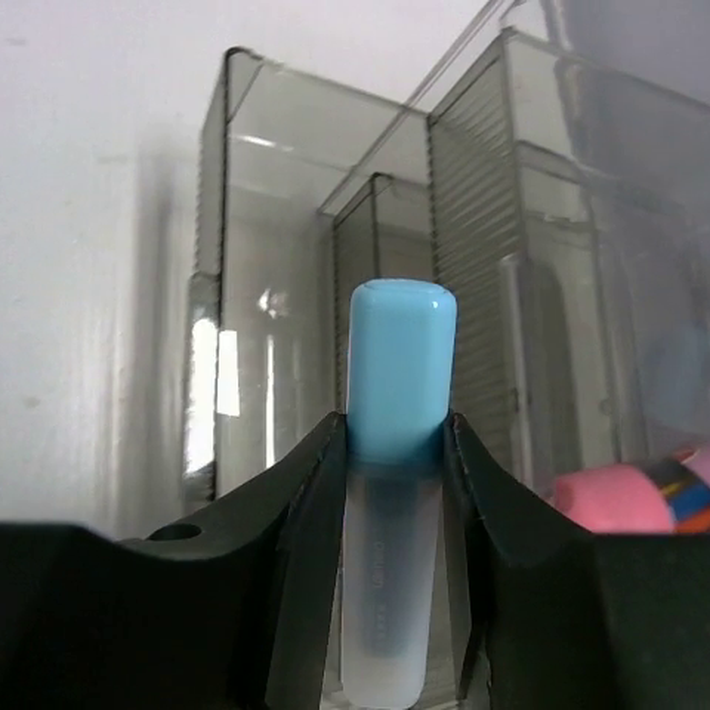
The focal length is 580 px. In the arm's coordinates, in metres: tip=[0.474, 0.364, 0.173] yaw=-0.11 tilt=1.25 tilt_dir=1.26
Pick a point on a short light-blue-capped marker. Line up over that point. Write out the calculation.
Short light-blue-capped marker: at (403, 333)
Where the gripper would land: (396, 428)
Error right in the image ≈ -0.013 m
Error up in the image ≈ 0.016 m
Image right, in the arm's axes = (cos(yaw), sin(yaw)) = (cos(-0.11), sin(-0.11)) = (0.994, -0.110)
Image up, in the arm's axes = (-sin(yaw), cos(yaw)) = (0.110, 0.994)
Move = error right · image right + error up · image up = -0.013 · (0.994, -0.110) + 0.016 · (0.110, 0.994) = (-0.011, 0.017) m
Goal = tip + move = (0.474, 0.364) + (-0.011, 0.017) = (0.463, 0.381) m
Length of the move = √((-0.011)² + 0.017²) = 0.02025 m
Lined up already (within 0.02 m)? 0.02025 ≥ 0.02, so no
